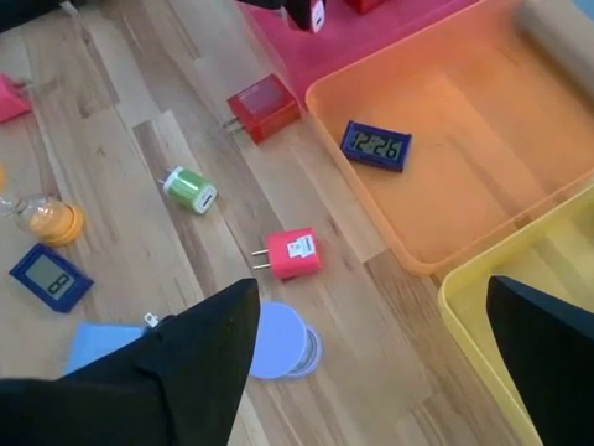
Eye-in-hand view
In the camera's view, should the gripper head left or right to get from the blue clock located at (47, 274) to the red charger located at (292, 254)? Answer: Right
Which direction should a lid resting on the red charger be shifted in the image to cover the blue clock instead, left or right? Answer: Left
